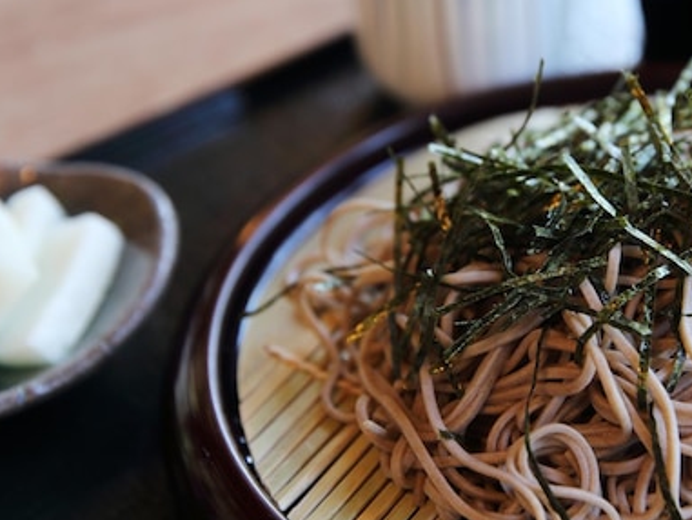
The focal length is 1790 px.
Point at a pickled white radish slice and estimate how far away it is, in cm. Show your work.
Position in the image: (60, 291)
Edge pixels: (15, 364), (106, 219)
Apparent span = √((106 - 15)² + (364 - 219)²) = 171 px
Real span ≈ 4.2 cm
Distance from the camera = focal length × real span / apparent span = 1790 × 4.2 / 171 = 44.0 cm
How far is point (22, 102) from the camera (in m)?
0.54
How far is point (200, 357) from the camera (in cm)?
41.5
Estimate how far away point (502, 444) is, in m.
0.39
